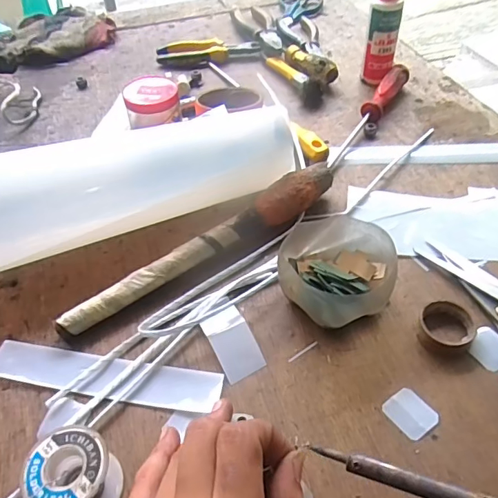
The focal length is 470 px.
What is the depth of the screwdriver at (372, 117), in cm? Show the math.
Edges: (404, 65), (327, 168)
Actual size across the line of sight: about 15.6 cm
Size in pixels = sqrt((404 - 327)^2 + (168 - 65)^2) = 129 px
Depth = focal length * actual size / size in pixels = 470 * 15.6 / 129 = 56.8 cm
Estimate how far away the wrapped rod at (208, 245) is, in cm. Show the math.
Edges: (69, 336), (332, 170)
Actual size across the line of sight: about 28.1 cm
Size in pixels = sqrt((332 - 69)^2 + (336 - 170)^2) = 311 px
Depth = focal length * actual size / size in pixels = 470 * 28.1 / 311 = 42.5 cm
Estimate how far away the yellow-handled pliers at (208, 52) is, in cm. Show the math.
Edges: (156, 56), (261, 50)
Actual size across the line of sight: about 15.9 cm
Size in pixels = sqrt((261 - 156)^2 + (56 - 50)^2) = 105 px
Depth = focal length * actual size / size in pixels = 470 * 15.9 / 105 = 71.2 cm
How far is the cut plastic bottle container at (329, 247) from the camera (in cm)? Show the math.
Edges: (277, 271), (397, 271)
Actual size across the line of sight: about 10.0 cm
Size in pixels = 397 - 277 = 120 px
Depth = focal length * actual size / size in pixels = 470 * 10.0 / 120 = 39.2 cm
